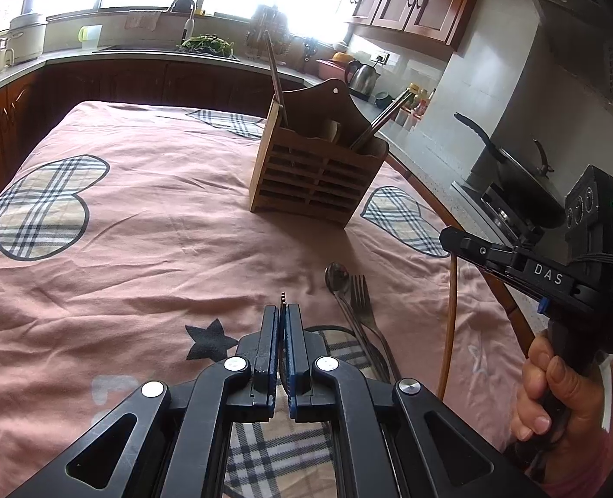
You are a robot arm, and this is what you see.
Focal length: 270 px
deeper of the spot at (449, 389) and the spot at (75, 131): the spot at (75, 131)
estimated depth of the spot at (212, 211): 12.0 inches
the spot at (232, 117)/the spot at (213, 55) closer to camera: the spot at (232, 117)
spatial distance the spot at (213, 55) to the spot at (212, 211): 52.9 inches
camera range to the spot at (245, 414): 2.5 inches
